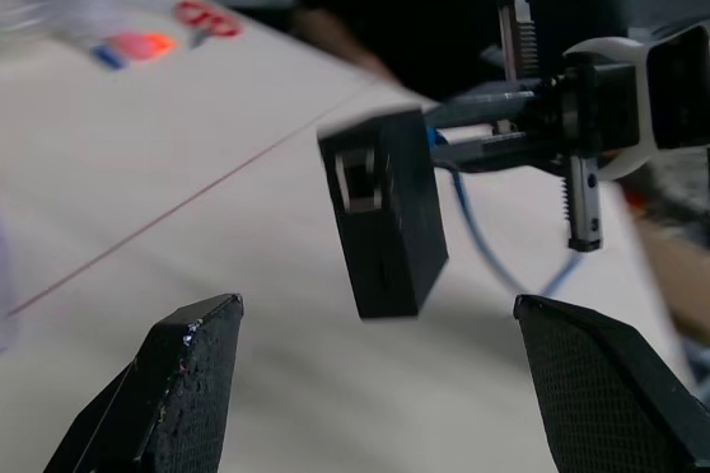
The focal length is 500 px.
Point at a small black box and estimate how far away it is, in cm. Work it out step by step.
Pixel: (377, 160)
Edges: (369, 120), (412, 316)
Size in pixels = sqrt((412 - 369)^2 + (316 - 120)^2) = 201 px
True size: about 5.7 cm
Distance = focal length * true size / size in pixels = 500 * 5.7 / 201 = 14.2 cm
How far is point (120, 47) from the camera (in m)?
0.504
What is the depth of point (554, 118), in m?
0.204
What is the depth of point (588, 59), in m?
0.216
